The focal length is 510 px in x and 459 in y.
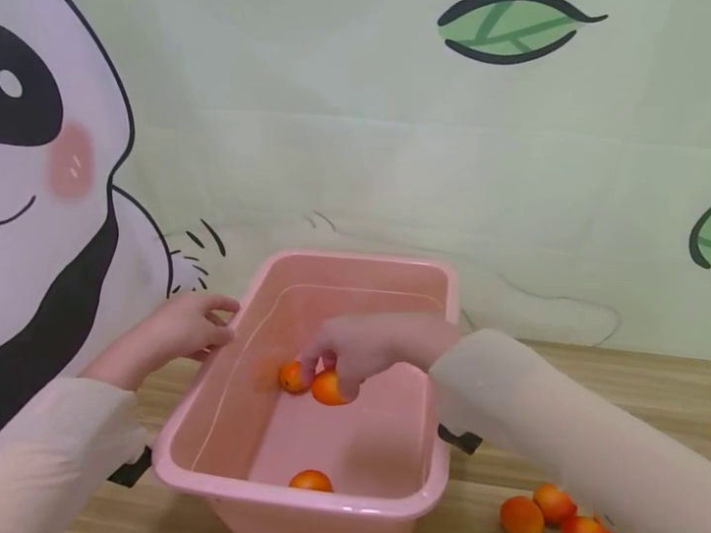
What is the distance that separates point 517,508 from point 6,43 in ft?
2.14

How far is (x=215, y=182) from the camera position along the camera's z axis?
634mm

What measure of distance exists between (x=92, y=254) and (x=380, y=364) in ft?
1.28

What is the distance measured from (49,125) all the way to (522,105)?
1.475 ft

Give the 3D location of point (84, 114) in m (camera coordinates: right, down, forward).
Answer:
(-0.280, -0.177, 0.545)

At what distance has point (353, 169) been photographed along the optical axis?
574 mm

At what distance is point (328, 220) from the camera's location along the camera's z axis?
635mm

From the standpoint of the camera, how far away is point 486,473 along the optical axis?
55.6 cm

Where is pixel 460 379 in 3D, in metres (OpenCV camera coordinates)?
(0.065, 0.078, 0.313)

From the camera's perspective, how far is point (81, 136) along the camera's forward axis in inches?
21.53

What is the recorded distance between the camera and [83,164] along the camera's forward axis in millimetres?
555

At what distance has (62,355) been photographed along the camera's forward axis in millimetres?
534

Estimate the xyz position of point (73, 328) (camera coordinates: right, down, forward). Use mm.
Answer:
(-292, 72, 554)

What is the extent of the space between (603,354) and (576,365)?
4.3 cm

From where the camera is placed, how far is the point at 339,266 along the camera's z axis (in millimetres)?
613

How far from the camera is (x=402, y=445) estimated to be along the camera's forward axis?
0.59 metres
